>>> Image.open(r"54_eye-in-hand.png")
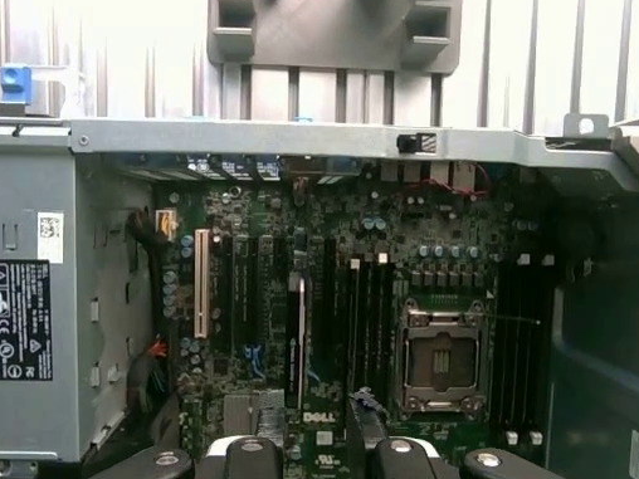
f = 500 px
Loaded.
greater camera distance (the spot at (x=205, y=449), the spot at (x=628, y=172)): The spot at (x=205, y=449)
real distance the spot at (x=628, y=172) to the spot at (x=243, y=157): 21.2 centimetres
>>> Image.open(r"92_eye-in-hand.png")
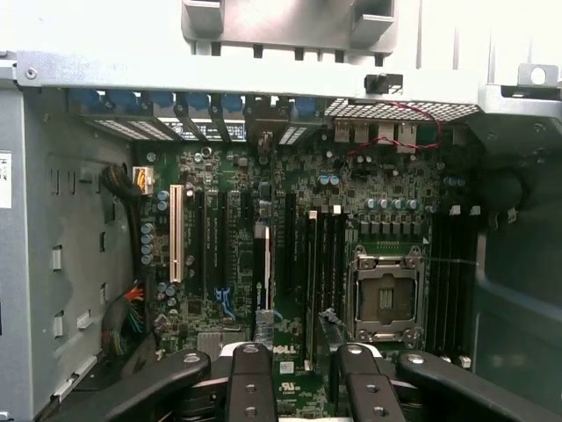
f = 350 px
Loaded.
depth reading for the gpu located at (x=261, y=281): 24.8 centimetres
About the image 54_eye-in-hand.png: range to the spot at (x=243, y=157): 27.9 centimetres
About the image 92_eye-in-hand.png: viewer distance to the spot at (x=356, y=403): 7.8 centimetres
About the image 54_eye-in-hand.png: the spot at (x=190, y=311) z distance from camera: 39.7 centimetres
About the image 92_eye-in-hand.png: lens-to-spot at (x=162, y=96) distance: 19.1 centimetres
